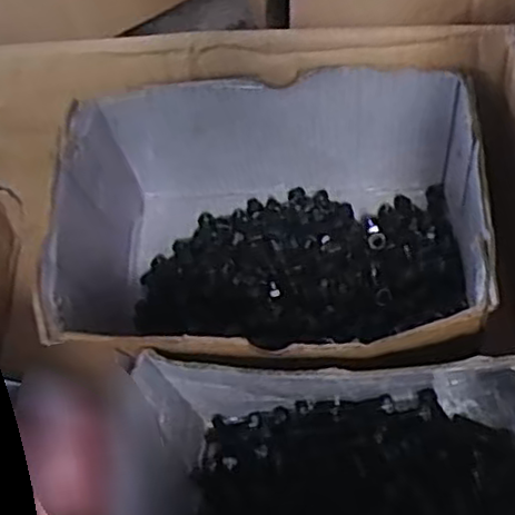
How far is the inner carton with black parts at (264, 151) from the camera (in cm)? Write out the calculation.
Opposite edges: (48, 224), (492, 224)
Actual span ≈ 23.3 cm
Span in pixels = 492 - 48 = 444 px
Focal length ≈ 750 px
Depth = focal length × actual span / span in pixels = 750 × 23.3 / 444 = 39.4 cm
